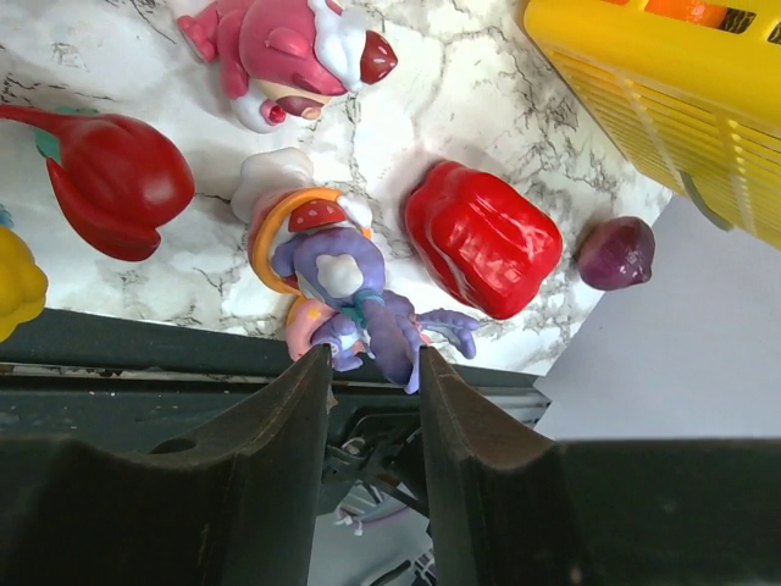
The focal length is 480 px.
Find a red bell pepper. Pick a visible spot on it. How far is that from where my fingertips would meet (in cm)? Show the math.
Where the fingertips would meet: at (372, 359), depth ≈ 14.9 cm
Red bell pepper: at (486, 244), depth ≈ 24.5 cm
Forward = object depth - fingertip depth = 24.5 - 14.9 = 9.6 cm
Right of the fingertips ≈ 5.4 cm
Down from the fingertips ≈ -4.6 cm
Straight-line distance = sqrt(forward^2 + right^2 + down^2) = sqrt(9.6^2 + 5.4^2 + (-4.6)^2) = 11.9 cm
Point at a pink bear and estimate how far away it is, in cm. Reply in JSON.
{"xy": [291, 54], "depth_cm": 12.9}
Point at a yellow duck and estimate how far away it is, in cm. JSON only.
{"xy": [22, 281], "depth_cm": 12.0}
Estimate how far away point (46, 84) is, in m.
0.141
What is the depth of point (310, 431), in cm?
10.7
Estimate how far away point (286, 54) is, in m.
0.130
